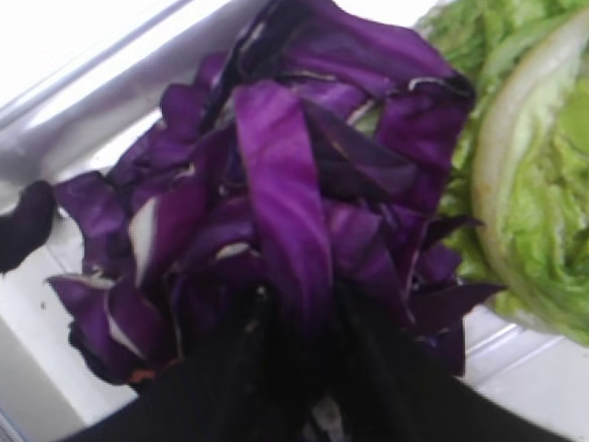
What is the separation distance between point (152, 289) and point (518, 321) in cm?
9.8

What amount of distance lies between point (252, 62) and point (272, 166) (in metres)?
0.026

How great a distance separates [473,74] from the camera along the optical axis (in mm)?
119

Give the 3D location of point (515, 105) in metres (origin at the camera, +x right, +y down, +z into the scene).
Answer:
(0.048, -0.025, 0.107)

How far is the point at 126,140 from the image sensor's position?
0.446 ft

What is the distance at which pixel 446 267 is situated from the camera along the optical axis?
12.9 centimetres

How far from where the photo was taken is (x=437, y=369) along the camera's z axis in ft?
0.261

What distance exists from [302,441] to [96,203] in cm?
8.0

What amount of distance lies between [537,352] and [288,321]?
0.281ft

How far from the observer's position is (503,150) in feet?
0.362

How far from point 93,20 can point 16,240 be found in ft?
0.194

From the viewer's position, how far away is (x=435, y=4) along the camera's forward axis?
128 mm

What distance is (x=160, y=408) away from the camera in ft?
0.225

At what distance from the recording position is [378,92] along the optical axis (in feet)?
0.403

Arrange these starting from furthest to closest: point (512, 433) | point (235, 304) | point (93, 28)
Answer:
point (93, 28) → point (235, 304) → point (512, 433)

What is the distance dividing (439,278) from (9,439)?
0.444ft

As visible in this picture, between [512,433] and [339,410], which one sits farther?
[339,410]

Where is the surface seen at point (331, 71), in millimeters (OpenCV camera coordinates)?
(9, -37, 123)

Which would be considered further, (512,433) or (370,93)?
(370,93)

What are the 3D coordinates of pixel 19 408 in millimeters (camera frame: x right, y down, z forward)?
(-81, 56, 152)

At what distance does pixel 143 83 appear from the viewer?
12.6cm

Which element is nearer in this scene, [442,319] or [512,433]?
[512,433]

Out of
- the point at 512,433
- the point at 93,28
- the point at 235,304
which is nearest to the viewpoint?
the point at 512,433
